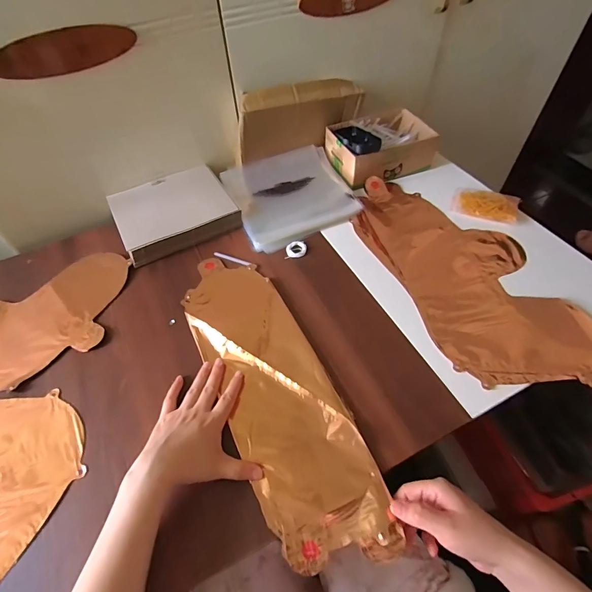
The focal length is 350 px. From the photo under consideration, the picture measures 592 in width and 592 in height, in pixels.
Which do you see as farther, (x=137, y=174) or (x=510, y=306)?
(x=137, y=174)

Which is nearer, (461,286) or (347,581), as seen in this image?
(347,581)

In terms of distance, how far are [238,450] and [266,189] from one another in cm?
46.5

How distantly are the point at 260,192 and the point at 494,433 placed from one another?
0.635 metres

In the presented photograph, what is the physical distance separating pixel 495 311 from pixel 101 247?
2.131 ft

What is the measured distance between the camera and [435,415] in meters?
0.409

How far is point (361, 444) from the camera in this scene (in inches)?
15.19

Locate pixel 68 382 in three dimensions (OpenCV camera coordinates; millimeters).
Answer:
(-299, 114, 456)

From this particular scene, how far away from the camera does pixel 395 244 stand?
1.904 feet

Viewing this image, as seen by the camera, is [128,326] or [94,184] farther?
[94,184]

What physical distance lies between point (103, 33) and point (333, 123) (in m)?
0.401

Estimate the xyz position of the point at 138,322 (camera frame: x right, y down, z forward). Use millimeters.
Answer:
(-231, 39, 507)

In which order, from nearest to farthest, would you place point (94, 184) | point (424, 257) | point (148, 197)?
point (424, 257), point (148, 197), point (94, 184)

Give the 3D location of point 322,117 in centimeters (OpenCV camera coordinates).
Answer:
(5.0, -34.3, 66.4)

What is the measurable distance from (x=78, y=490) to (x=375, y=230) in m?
0.542

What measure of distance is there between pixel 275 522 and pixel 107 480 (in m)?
0.191

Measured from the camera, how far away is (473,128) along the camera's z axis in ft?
3.725

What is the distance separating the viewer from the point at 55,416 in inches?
16.73

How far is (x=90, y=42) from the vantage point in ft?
1.621

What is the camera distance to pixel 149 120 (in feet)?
2.685

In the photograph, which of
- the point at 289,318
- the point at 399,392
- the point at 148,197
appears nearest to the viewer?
the point at 399,392

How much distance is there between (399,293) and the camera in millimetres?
521

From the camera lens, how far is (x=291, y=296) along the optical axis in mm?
519
